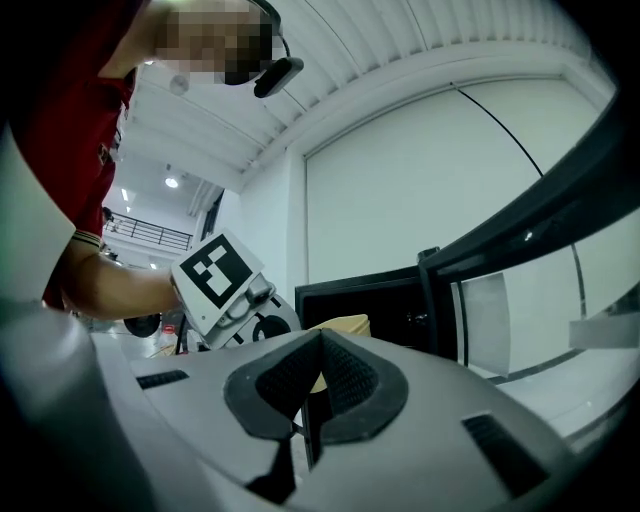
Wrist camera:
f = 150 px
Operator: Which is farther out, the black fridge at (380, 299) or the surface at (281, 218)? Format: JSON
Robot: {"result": "surface at (281, 218)"}
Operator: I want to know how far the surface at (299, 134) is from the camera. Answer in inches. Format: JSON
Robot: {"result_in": 60}
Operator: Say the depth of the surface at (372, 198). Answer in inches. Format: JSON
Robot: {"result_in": 42}
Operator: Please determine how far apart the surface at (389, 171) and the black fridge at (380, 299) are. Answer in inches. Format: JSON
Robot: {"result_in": 43}
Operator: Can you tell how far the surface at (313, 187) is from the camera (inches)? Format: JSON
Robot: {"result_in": 59}
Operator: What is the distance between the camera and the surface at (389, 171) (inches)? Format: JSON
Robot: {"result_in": 40}
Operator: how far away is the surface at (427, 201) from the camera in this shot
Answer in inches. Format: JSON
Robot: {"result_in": 32}
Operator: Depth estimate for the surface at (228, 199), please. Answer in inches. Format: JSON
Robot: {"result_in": 107}
